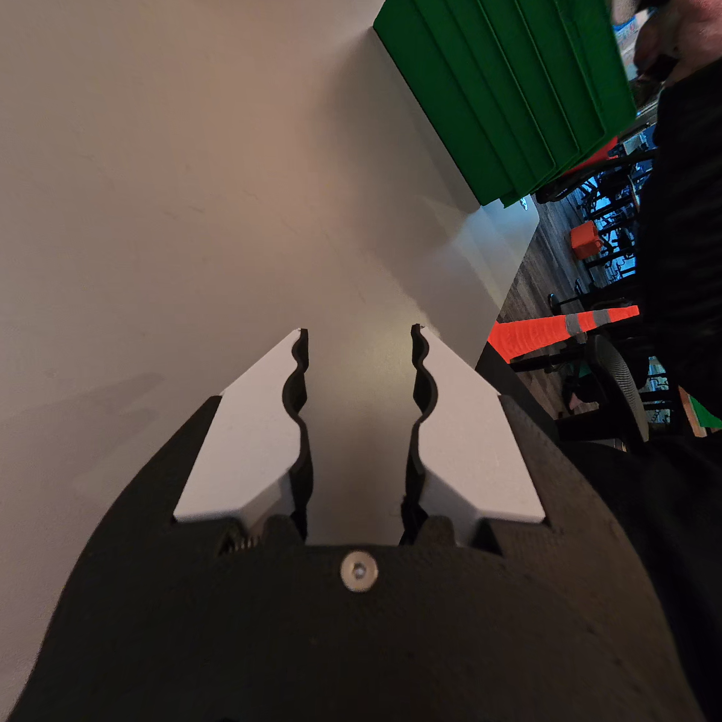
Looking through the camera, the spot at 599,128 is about 346 mm away.
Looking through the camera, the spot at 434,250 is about 349 mm away.
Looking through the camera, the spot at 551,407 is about 2365 mm away.
